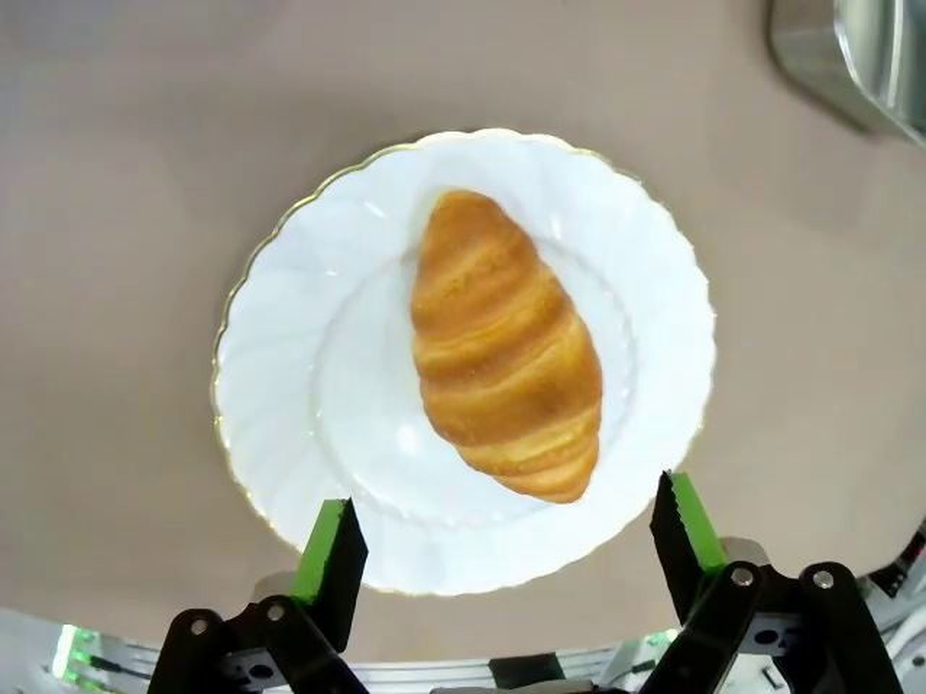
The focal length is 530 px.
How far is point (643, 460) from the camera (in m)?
0.253
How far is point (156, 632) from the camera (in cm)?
25.7
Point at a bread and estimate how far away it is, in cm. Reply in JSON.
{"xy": [504, 347], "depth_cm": 17.4}
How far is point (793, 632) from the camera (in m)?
0.082
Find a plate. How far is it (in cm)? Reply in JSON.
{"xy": [290, 391], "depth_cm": 20.1}
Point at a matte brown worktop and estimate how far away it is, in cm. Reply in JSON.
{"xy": [115, 143], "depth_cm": 15.6}
